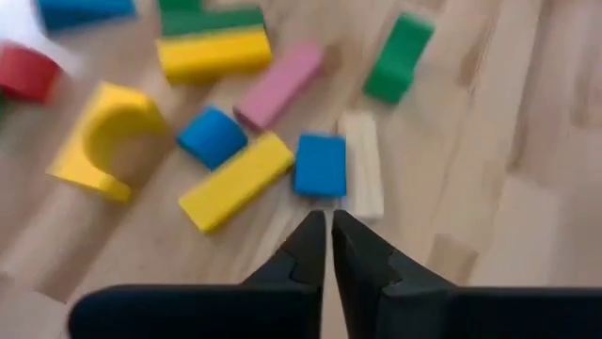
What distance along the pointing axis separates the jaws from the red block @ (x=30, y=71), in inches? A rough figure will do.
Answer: About 4 in
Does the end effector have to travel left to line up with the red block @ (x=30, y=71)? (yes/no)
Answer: Yes
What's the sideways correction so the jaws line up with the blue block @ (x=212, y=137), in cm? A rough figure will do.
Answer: 7 cm left
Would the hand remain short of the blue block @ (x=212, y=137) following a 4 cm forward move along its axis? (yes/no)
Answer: Yes
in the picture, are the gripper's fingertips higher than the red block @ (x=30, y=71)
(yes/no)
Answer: No
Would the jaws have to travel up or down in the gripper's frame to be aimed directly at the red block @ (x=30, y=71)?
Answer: Up
